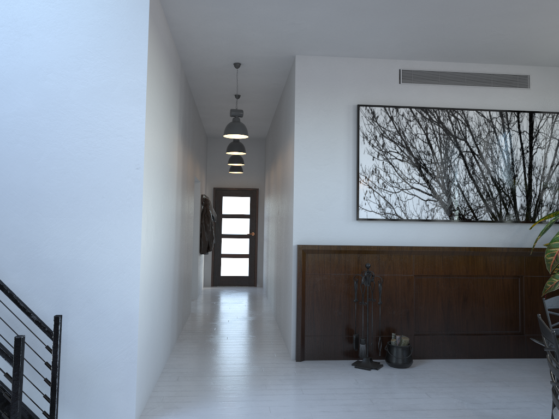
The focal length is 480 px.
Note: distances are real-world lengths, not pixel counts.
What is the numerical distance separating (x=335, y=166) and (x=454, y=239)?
156 cm

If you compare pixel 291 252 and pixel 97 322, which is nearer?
pixel 97 322

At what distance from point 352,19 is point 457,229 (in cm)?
259

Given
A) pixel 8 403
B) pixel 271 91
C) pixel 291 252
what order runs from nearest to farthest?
pixel 8 403
pixel 291 252
pixel 271 91

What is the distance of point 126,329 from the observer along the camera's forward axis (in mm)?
3461

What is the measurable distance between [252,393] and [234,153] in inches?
152

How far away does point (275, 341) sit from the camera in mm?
5893

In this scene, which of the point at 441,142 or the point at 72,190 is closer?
the point at 72,190

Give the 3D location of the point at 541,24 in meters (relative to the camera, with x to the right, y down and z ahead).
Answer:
(2.39, -1.52, 4.42)

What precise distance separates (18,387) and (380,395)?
111 inches

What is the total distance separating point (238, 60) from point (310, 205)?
1.88m

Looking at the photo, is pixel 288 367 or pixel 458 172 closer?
pixel 288 367

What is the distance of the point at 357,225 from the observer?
530cm

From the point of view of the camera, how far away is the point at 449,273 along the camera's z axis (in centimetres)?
532

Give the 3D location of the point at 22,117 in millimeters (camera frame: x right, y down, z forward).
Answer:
(-1856, -527, 3488)

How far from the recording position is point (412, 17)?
170 inches

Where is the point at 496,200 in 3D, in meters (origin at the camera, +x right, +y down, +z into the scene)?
(2.43, 0.12, 5.42)

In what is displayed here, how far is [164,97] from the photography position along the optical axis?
4426mm

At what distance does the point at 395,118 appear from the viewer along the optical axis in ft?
17.6

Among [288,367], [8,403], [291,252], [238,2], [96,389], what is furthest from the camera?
[291,252]

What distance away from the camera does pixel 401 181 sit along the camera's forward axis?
5.34 meters

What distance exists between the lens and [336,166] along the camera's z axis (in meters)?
5.32

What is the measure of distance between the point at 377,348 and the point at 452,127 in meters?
2.58
